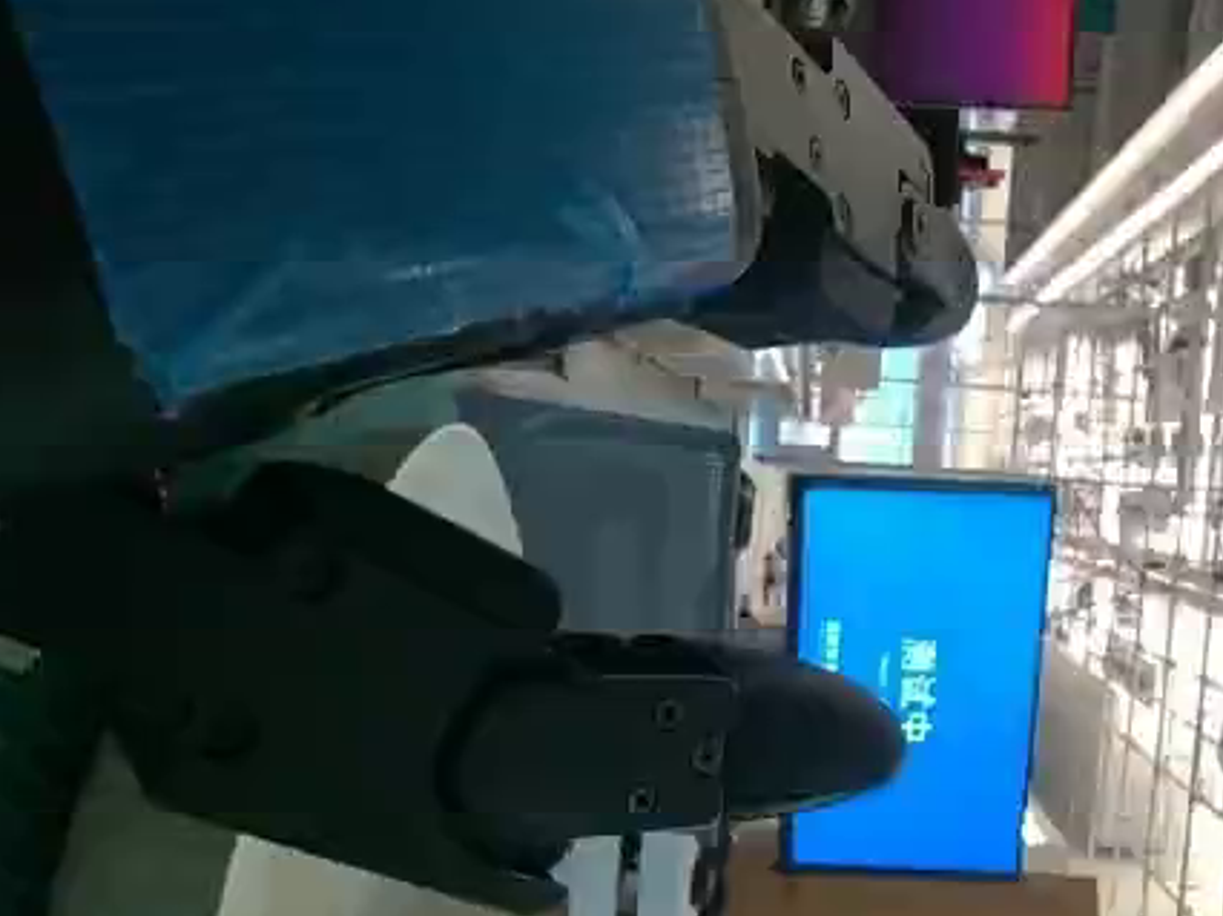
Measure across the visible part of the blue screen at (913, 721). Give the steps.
Real size ≈ 53.6 cm
Endpoints: (907, 874), (923, 475)
Apparent size = √((923 − 907)² + (874 − 475)²) = 399 px
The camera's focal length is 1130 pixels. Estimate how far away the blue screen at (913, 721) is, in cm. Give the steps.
Distance from the camera = focal length × real size ÷ apparent size = 1130 × 53.6 ÷ 399 = 151.8 cm
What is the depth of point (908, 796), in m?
1.493
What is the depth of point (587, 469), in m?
1.215
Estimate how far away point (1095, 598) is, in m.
5.175
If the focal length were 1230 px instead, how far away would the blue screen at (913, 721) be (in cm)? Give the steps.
Distance from the camera = focal length × real size ÷ apparent size = 1230 × 53.6 ÷ 399 = 165.2 cm
